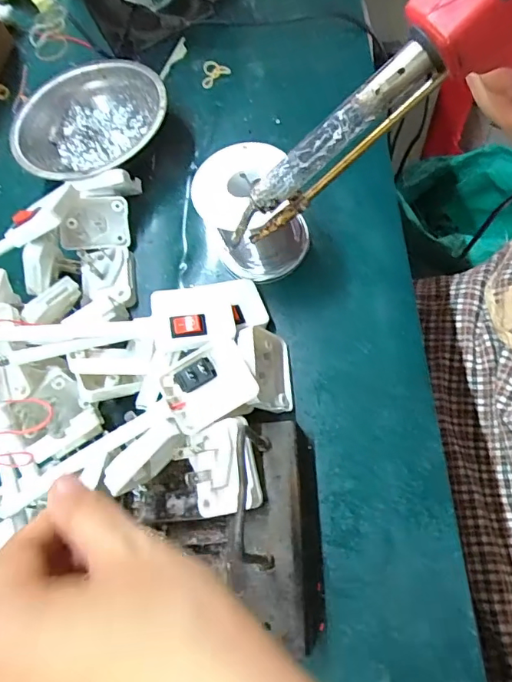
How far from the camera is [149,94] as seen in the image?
1.323 ft

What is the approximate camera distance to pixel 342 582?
0.865ft

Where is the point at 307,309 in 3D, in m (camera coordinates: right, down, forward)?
(0.035, -0.022, 0.326)

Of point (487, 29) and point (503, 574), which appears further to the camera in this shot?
point (503, 574)

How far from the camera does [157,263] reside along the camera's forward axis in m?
0.363

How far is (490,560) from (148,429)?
0.859 ft

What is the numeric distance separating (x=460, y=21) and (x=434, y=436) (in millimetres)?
210

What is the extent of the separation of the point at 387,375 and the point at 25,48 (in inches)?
19.57

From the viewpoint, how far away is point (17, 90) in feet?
1.606

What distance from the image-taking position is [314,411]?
300mm

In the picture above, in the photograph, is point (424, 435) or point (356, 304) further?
point (356, 304)

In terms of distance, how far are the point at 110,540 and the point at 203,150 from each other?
0.313 metres

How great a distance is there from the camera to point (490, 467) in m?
0.383

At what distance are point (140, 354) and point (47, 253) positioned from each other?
0.110 m

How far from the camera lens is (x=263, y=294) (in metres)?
0.333

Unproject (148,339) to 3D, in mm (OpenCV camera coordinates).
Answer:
(-64, -2, 296)

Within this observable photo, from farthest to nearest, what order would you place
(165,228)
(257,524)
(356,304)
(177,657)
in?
(165,228)
(356,304)
(257,524)
(177,657)

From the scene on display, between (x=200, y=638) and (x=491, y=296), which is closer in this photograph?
(x=200, y=638)

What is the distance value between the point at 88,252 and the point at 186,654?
0.280 metres

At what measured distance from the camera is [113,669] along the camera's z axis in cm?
15.1

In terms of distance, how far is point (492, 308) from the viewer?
40.2 cm

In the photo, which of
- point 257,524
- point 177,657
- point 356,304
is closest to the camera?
point 177,657

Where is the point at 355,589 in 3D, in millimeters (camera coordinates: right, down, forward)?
(52, 129, 261)
